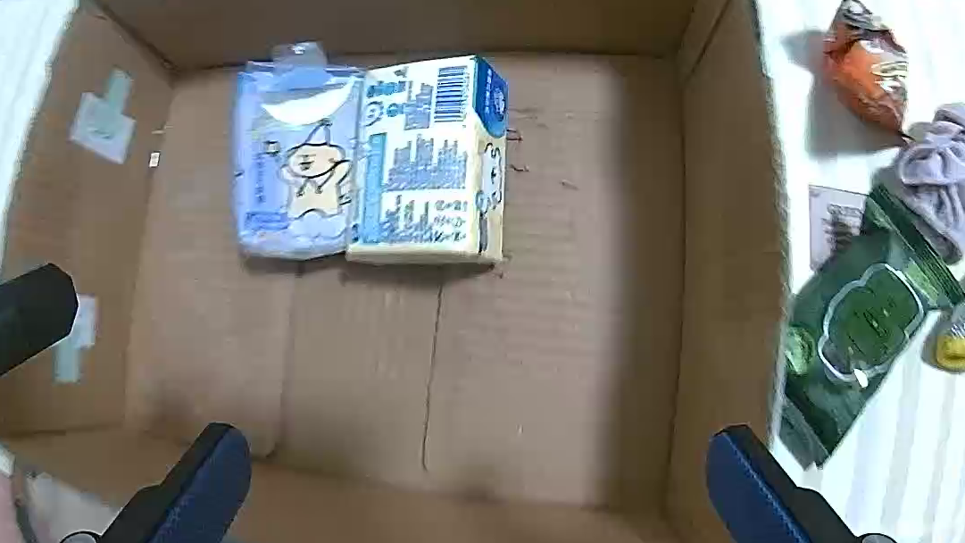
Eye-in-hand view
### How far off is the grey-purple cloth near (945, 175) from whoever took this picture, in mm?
228 mm.

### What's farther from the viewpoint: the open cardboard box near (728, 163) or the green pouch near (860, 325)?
The green pouch.

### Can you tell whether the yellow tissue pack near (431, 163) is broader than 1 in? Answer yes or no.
Yes.

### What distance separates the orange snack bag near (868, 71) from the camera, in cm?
23.8 cm.

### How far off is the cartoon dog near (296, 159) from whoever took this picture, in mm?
273 mm.

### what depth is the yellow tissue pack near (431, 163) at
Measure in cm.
24.7 cm.

